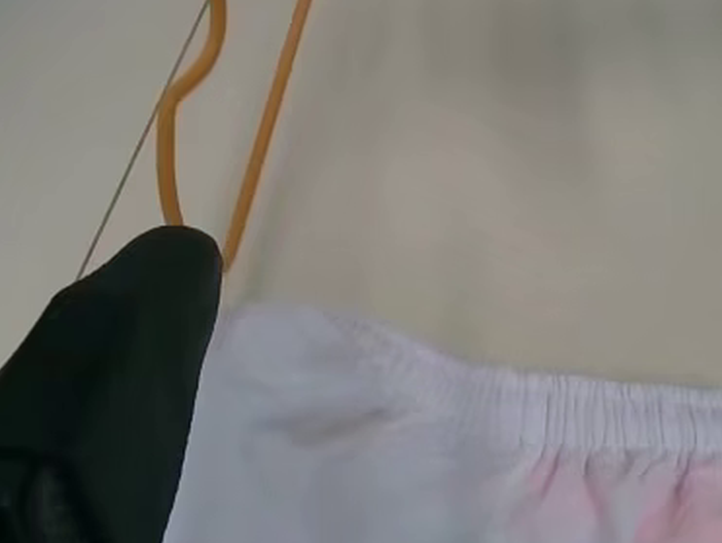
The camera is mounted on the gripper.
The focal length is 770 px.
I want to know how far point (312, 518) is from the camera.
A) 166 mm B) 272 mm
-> B)
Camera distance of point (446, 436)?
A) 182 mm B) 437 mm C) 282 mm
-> C)
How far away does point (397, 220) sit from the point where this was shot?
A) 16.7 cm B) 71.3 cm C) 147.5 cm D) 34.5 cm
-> D)
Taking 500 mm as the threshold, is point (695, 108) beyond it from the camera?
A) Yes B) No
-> B)
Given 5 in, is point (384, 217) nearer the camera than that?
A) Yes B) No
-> B)
